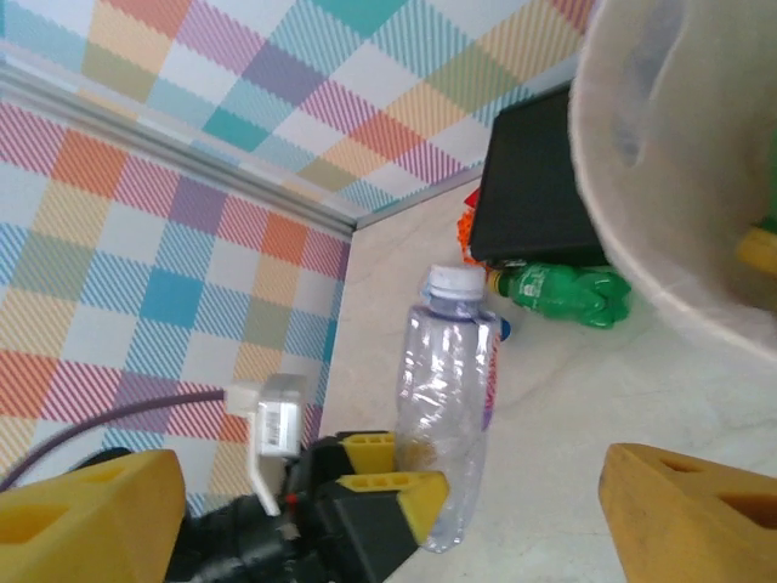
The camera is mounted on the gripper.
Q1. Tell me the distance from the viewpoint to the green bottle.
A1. 0.475 metres

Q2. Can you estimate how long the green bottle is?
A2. 0.144 metres

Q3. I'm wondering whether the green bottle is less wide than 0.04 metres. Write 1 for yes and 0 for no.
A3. 0

